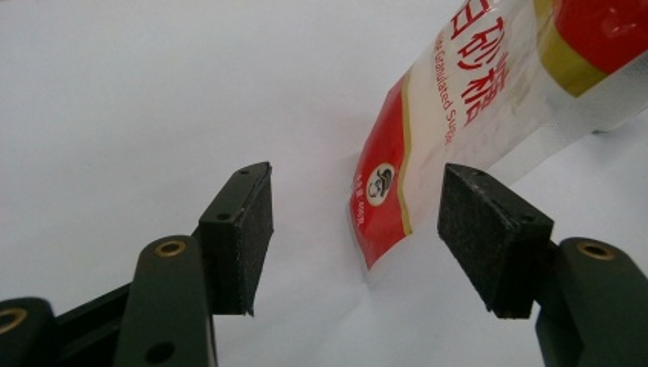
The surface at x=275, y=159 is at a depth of 20.7 centimetres.
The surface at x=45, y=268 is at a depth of 15.0 centimetres.
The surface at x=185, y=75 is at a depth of 22.4 centimetres.
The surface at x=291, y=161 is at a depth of 20.9 centimetres.
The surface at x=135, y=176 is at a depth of 18.1 centimetres.
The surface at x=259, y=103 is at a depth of 22.7 centimetres.
